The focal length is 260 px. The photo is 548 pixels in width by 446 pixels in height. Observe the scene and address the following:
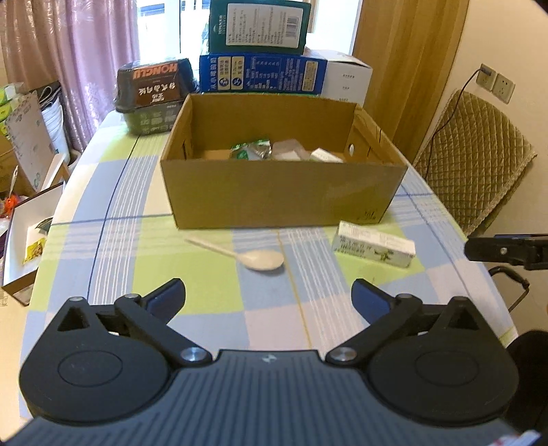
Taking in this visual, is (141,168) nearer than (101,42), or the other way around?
(141,168)

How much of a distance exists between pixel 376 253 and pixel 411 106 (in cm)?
82.3

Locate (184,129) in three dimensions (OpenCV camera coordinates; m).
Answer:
(-0.137, -0.142, 0.375)

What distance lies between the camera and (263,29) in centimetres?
41.1

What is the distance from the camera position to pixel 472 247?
0.545 ft

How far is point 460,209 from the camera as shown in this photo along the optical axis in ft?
2.513

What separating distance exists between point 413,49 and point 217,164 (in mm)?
865

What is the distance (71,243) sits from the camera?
327 millimetres

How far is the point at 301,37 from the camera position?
1.427 ft

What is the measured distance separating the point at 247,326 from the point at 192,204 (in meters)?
0.174

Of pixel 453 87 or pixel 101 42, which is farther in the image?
pixel 101 42

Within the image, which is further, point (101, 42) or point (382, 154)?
point (101, 42)

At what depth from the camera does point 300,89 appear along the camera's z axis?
0.532 metres

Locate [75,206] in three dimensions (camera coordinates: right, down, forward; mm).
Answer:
(-366, -23, 379)

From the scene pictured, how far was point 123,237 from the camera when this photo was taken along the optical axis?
1.151 ft

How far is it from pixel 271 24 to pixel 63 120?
4.707ft

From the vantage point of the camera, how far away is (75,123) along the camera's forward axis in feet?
3.917

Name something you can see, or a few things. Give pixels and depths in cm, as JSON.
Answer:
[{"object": "cardboard box", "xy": [281, 197], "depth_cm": 34.1}]
